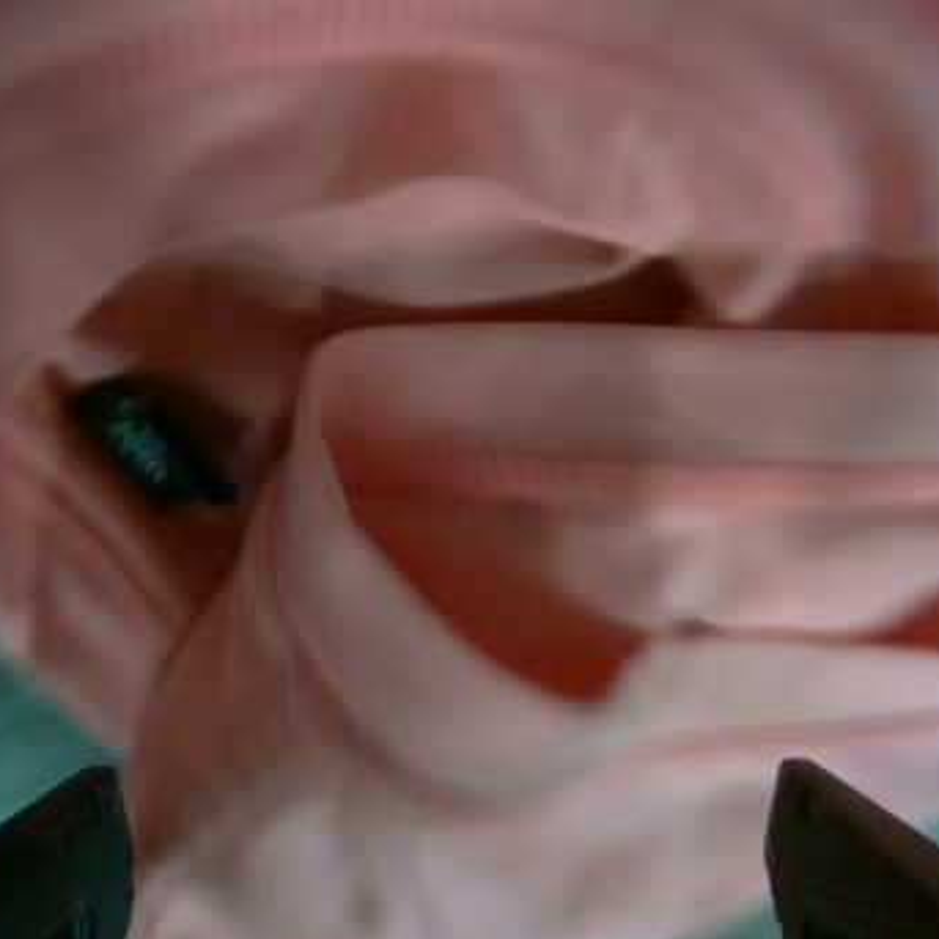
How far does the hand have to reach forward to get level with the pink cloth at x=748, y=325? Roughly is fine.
1 in
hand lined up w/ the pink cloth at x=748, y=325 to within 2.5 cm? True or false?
false
